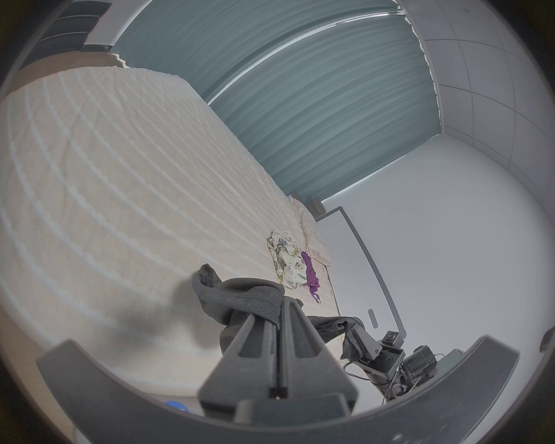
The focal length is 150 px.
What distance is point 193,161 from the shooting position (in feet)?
1.695

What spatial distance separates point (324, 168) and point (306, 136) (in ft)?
1.536

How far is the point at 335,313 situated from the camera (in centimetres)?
102.6

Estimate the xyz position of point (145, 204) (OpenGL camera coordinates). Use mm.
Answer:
(-308, 40, -283)

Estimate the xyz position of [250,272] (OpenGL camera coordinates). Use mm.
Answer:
(-90, -176, -507)

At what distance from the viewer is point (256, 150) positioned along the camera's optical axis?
154.4cm

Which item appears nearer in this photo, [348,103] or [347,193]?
[348,103]

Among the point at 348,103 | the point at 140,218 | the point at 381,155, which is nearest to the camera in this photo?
the point at 140,218

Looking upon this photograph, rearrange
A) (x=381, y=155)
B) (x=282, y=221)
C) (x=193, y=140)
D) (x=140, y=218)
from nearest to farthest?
(x=140, y=218) < (x=193, y=140) < (x=282, y=221) < (x=381, y=155)

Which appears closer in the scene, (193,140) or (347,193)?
(193,140)

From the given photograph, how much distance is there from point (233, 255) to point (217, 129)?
0.867m

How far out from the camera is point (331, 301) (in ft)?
3.600

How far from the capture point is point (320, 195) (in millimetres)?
2025

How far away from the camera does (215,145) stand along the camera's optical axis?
73.7 centimetres

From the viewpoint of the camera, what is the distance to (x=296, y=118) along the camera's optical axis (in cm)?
134.0

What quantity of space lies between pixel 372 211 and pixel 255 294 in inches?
68.41

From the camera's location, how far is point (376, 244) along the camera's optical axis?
122.9cm

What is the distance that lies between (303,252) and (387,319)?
2.669ft

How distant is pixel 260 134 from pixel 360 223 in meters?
1.412

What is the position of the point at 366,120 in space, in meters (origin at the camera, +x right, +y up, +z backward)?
(1.014, 1.139, -1.324)

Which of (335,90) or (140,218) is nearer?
(140,218)

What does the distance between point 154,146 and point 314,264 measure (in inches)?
49.77

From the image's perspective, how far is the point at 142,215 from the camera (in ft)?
0.872
